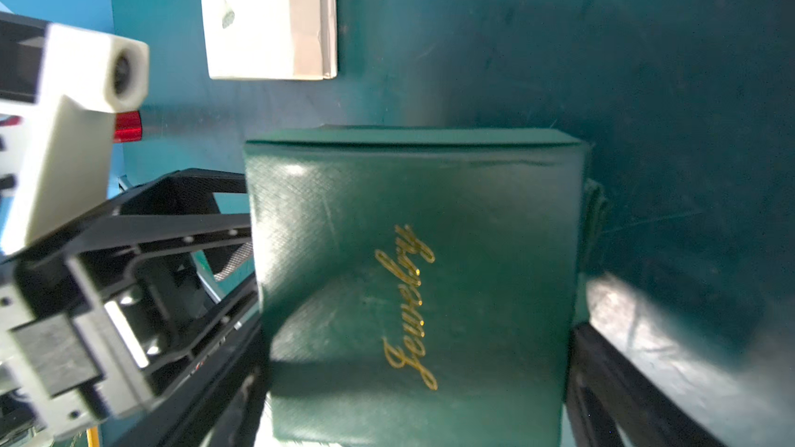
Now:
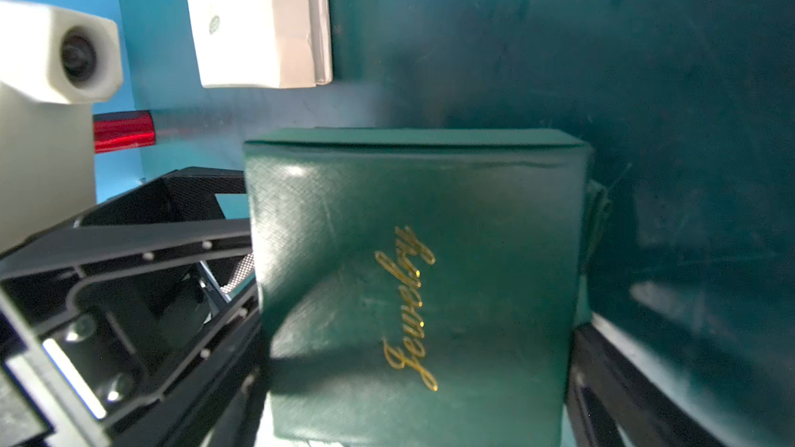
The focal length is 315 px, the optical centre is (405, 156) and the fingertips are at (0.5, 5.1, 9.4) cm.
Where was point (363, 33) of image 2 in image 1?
[367, 33]
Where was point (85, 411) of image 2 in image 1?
[131, 361]
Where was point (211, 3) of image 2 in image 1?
[227, 0]
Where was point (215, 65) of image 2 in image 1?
[225, 57]
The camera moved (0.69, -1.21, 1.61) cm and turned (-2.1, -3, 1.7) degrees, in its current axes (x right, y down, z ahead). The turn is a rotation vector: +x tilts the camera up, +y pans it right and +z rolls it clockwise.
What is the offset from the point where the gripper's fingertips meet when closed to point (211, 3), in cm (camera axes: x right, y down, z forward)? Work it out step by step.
In image 1: (227, 0)
Lens distortion: small
Corrected for the turn = (227, 0) rotated by (2.1, 3, -1.7) degrees = (241, -5)
Parallax in x = 241 − 211 = 30 px
Pixels from centre = 241 − 405 = -164 px
Depth = (focal length × move right − pixels from centre × move ahead) / parallax = (315 × 0.69 − (-164) × 1.61) / 30 = (217.35 − (-264.04)) / 30 = 481.39 / 30 = 16.0 cm
Right of the camera ≈ -9.9 cm
Down from the camera ≈ -7.2 cm
From the fingertips = (right, down, depth) − fingertips = (-9.9, -7.2, 16.0) − (0.5, 5.1, 9.4) = (-10.4, -12.3, 6.6) cm
Between the fingers? no
